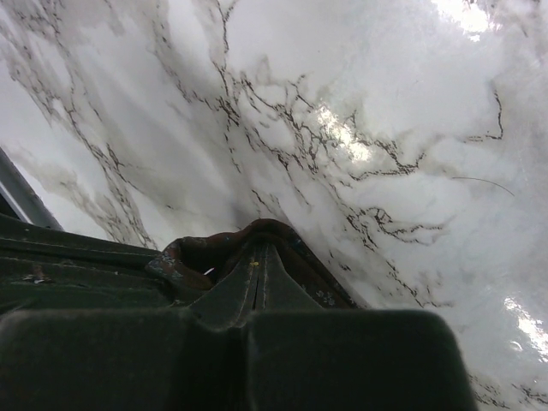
[request] does the point at (363, 113) sit further than 9 centimetres away from the lens
Write 1 for yes and 0 for no.
[reply] 1
[request] Work out how far the point at (204, 370) is from the point at (363, 113).
[reply] That's roughly 10.5 centimetres.
[request] Please tell me the depth of the point at (189, 108) as seen from the camera.
[reply] Roughly 16.0 centimetres.
[request] For this image, determine the depth of the point at (204, 370).
[reply] It's roughly 4.1 centimetres from the lens.
[request] In this image, which is closer: the point at (449, 323) or the point at (466, 95)?
[reply] The closer one is the point at (466, 95).
[request] The point at (40, 242) is how far from the point at (447, 37)?
[reply] Looks like 13.3 centimetres.
[request] The point at (449, 323) from the point at (189, 108), distance?
[reply] Approximately 14.7 centimetres.
[request] Need depth of the point at (447, 37) from the camera.
[reply] Looks like 10.2 centimetres.
